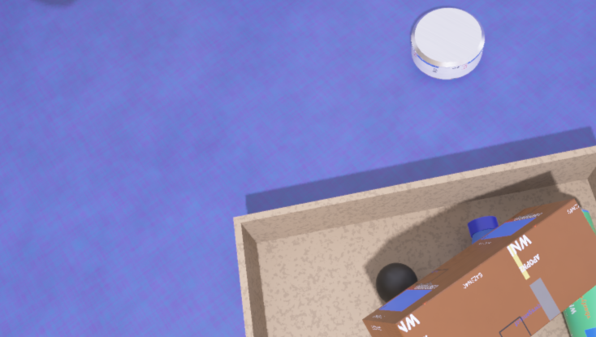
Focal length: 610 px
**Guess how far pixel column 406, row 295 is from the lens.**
About 0.508 meters.

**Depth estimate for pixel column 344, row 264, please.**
About 0.652 meters.

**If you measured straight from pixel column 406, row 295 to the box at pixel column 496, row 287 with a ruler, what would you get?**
About 0.074 meters.

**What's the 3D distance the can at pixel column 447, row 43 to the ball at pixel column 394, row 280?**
About 0.289 meters.

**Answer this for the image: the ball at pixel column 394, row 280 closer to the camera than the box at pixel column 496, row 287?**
Nope.

